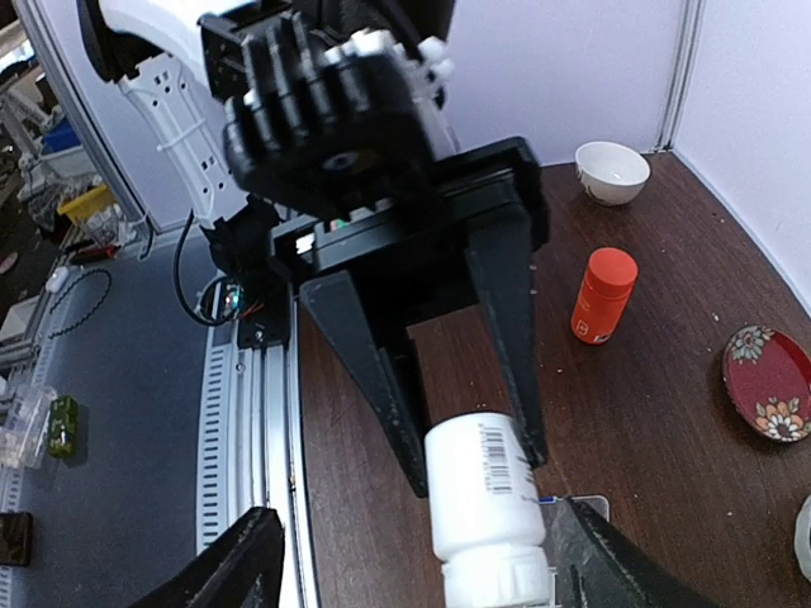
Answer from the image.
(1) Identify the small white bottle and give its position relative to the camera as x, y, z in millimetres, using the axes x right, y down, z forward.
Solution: (19, 58, 97)
